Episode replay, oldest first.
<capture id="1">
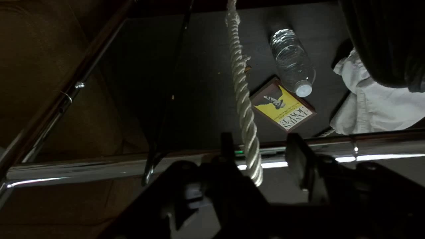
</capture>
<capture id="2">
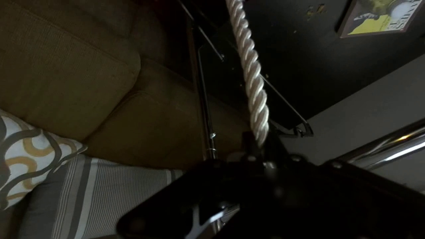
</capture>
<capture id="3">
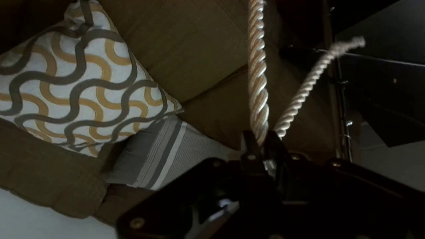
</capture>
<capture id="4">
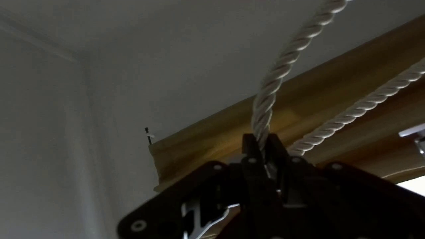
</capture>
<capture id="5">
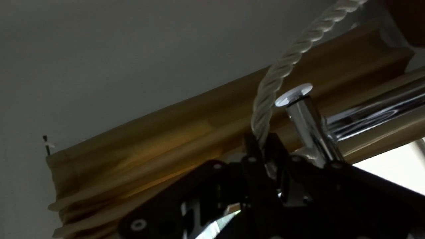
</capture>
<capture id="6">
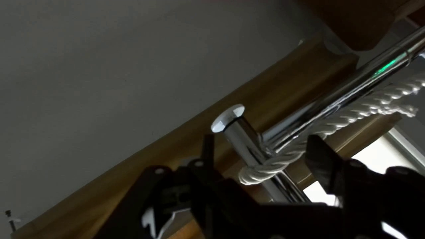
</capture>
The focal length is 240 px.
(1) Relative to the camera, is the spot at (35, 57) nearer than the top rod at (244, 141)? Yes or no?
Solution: no
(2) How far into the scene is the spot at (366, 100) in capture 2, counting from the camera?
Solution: I'd estimate 98.3 cm.
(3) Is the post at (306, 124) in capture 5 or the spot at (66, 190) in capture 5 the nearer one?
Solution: Going with the post at (306, 124) in capture 5.
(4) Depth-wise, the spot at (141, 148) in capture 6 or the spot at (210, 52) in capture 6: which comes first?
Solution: The nearer one is the spot at (141, 148) in capture 6.
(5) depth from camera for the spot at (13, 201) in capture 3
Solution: 87.4 cm or so.
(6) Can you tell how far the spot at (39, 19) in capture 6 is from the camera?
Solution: The camera is 102.5 cm from the spot at (39, 19) in capture 6.
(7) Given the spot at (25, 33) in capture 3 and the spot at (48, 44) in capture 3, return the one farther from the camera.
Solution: The spot at (25, 33) in capture 3 is more distant.
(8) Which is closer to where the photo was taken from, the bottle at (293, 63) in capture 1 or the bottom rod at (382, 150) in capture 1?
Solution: The bottom rod.
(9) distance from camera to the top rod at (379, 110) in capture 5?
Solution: The depth is 21.9 cm.
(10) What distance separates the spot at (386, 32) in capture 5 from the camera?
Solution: 114.0 cm, roughly.
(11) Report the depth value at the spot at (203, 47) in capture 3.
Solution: 64.9 cm.
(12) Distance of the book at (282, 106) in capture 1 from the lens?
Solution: The camera is 67.8 cm from the book at (282, 106) in capture 1.
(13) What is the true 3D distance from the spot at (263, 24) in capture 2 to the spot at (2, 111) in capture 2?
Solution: I get 68.7 cm.
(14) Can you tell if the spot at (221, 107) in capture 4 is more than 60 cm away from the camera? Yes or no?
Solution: yes
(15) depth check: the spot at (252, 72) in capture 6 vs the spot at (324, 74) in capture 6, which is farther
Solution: The spot at (252, 72) in capture 6 is farther.
